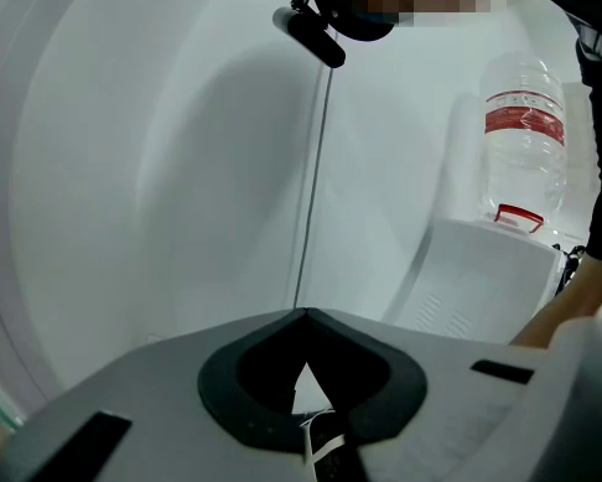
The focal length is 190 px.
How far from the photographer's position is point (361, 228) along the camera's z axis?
0.36 m

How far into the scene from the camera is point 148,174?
0.787ft

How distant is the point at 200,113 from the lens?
229 millimetres

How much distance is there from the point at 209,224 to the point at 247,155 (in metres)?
0.13

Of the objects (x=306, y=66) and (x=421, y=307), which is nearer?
(x=306, y=66)

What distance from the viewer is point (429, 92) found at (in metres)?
0.30

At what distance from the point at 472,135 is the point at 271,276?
64.5cm

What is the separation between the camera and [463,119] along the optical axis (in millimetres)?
339

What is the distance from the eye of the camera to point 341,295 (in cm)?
39.8

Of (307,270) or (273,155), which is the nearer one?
(273,155)

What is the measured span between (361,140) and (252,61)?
0.23m

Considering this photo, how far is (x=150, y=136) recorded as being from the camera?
0.726ft

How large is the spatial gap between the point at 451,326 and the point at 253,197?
1.516ft

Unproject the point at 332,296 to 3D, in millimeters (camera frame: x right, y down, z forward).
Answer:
(67, 120, 394)

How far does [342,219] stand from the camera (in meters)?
0.34

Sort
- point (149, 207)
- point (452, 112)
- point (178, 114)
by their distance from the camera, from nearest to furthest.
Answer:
1. point (178, 114)
2. point (149, 207)
3. point (452, 112)

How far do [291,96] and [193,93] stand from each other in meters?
0.16

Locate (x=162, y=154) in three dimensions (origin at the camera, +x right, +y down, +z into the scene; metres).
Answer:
(-0.219, -0.131, 0.236)

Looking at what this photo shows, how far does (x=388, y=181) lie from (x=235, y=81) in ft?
1.08

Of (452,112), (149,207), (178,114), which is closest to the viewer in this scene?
(178,114)

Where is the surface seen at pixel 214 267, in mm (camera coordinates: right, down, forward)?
(-152, 48, 316)

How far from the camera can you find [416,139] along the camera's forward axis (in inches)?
12.80
